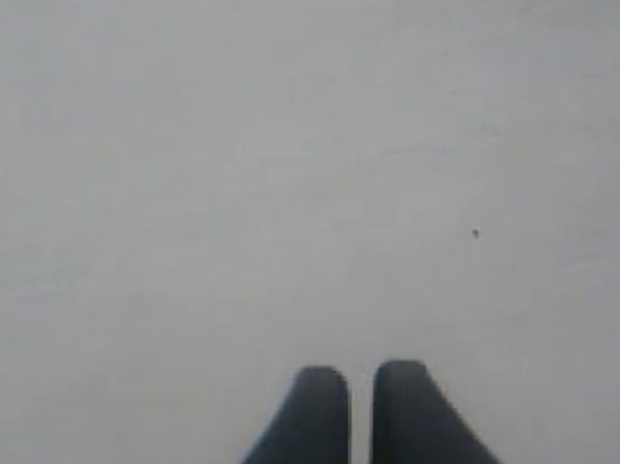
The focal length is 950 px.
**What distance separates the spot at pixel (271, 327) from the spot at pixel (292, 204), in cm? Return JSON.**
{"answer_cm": 4.8}

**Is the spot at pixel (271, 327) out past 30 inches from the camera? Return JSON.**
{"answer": false}

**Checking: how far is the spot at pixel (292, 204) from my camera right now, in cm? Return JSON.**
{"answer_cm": 31.6}

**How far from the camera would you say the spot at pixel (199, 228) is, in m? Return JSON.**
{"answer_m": 0.324}

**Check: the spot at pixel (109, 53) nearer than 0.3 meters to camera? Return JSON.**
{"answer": false}

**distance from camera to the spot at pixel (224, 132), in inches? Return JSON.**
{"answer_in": 13.9}

